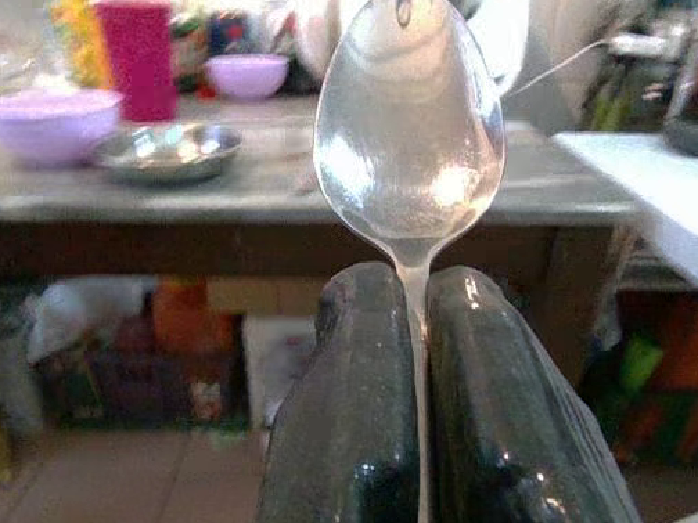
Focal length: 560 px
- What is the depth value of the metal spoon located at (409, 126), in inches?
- Depth: 4.8 inches.
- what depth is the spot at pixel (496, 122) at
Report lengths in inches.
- It's roughly 4.8 inches from the lens.
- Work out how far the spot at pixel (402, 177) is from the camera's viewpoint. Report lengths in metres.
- The depth is 0.118 metres.
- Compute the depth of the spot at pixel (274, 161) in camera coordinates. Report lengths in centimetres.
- 64.1 centimetres from the camera.
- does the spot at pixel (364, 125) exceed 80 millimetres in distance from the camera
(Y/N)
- Y
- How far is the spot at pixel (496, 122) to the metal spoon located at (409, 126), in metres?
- 0.019 metres
